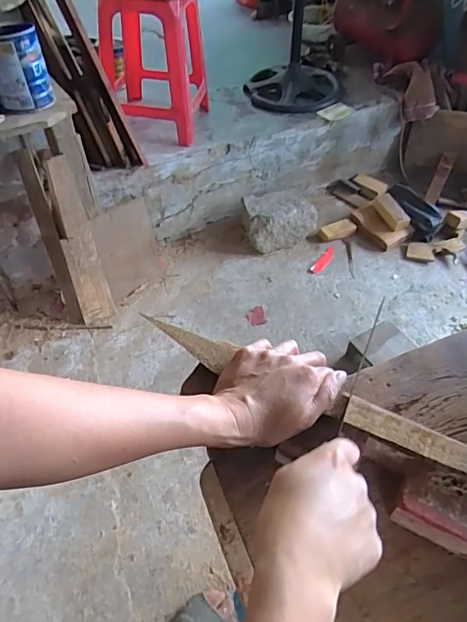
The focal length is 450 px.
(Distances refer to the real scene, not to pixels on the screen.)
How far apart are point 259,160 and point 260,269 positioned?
0.432 metres

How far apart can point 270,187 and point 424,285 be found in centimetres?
73.0

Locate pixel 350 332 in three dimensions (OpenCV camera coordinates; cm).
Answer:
(40.4, 7.4, 158.1)

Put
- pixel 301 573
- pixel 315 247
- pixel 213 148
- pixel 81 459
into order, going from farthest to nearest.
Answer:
pixel 315 247 → pixel 213 148 → pixel 81 459 → pixel 301 573

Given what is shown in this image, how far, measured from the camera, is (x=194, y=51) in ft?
5.232

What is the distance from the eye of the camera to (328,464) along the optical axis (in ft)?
1.091

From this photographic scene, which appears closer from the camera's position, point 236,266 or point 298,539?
point 298,539

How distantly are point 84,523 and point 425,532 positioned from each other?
1.027 m

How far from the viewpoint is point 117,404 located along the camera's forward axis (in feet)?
1.044

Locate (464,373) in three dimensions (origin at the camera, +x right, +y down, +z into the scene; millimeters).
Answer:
(255, 69, 503)

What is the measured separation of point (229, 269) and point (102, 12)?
92.4 centimetres

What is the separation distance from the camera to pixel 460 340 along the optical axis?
0.532 metres

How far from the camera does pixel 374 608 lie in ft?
1.195

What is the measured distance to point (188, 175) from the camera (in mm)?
1704

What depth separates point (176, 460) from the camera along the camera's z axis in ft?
4.255

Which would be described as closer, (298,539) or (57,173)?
(298,539)

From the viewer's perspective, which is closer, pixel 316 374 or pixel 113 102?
pixel 316 374

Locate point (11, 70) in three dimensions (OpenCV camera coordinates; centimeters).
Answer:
(-49.4, -53.7, 100.8)

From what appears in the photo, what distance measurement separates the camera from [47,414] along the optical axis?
27.7cm

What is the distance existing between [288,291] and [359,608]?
54.58 inches

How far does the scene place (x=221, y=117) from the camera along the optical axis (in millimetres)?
1845

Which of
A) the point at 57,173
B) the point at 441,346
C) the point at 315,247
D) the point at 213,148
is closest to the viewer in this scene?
the point at 441,346

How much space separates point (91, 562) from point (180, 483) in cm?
28.5
